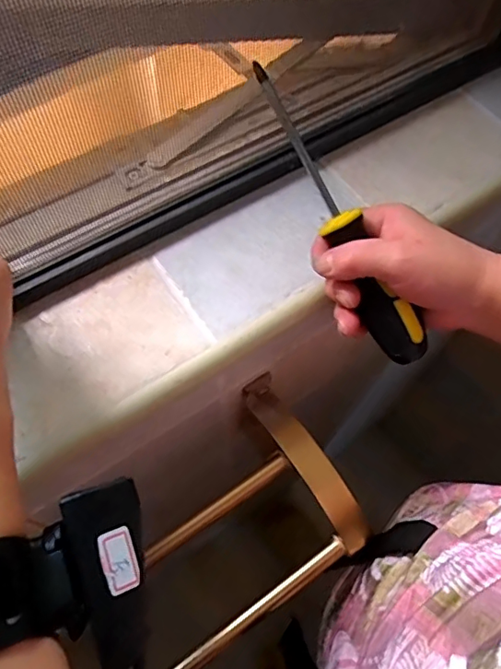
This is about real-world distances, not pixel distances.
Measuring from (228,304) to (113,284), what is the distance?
0.077 metres

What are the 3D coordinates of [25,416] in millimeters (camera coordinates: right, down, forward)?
(-129, 47, 301)

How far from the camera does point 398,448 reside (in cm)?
118.9

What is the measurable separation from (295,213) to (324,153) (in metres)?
0.065

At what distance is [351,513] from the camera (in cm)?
37.4

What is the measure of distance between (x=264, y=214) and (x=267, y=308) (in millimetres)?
76

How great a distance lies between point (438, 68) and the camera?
1.417 feet

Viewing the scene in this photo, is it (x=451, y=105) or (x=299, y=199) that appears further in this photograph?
(x=451, y=105)

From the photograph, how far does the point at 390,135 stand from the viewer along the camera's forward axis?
0.413 m

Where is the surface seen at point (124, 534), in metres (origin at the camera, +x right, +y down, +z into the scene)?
(-0.052, 0.083, 0.218)

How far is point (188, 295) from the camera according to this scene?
34.1 centimetres

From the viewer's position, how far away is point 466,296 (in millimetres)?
298

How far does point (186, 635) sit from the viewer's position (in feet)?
3.458

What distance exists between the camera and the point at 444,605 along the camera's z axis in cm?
26.1

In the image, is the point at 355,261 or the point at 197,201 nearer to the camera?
the point at 355,261

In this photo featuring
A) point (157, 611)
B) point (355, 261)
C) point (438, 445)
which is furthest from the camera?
point (438, 445)

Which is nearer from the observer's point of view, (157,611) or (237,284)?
(237,284)

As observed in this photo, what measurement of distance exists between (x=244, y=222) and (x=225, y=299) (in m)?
0.063

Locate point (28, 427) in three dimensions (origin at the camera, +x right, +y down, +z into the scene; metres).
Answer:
(-0.126, 0.052, 0.297)

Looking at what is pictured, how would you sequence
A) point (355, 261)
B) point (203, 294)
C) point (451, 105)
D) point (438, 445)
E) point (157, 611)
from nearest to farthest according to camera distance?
point (355, 261)
point (203, 294)
point (451, 105)
point (157, 611)
point (438, 445)

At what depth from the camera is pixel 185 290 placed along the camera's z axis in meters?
0.342

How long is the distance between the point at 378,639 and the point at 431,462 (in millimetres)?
954

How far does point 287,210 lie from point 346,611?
0.287 metres
